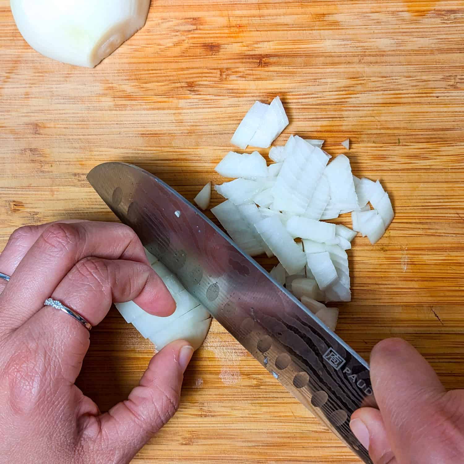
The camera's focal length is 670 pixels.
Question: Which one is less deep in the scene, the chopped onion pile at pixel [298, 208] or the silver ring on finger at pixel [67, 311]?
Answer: silver ring on finger

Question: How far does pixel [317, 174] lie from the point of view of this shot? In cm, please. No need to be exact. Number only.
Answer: 31

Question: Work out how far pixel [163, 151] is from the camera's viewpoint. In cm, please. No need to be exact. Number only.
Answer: 32

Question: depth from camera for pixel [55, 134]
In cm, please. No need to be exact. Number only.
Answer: 32

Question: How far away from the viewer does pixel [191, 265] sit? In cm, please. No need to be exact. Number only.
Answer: 29

